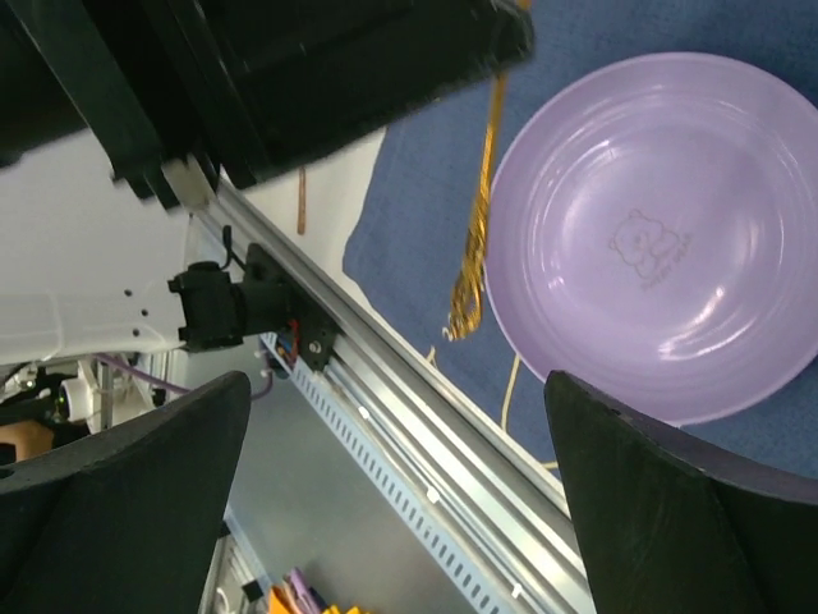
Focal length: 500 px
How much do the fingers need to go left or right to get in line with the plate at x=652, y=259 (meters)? From here, 0.145 meters right.
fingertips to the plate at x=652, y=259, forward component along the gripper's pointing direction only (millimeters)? Approx. 127 millimeters.
